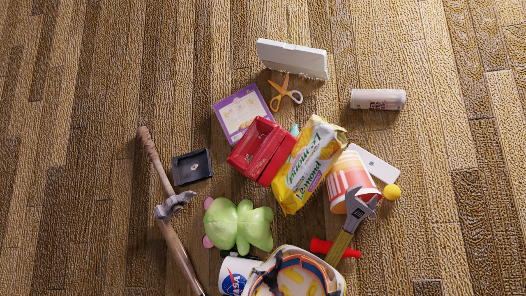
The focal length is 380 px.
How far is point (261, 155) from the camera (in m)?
0.93
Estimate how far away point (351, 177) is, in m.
0.86
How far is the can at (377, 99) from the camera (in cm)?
99.4
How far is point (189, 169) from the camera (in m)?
1.07
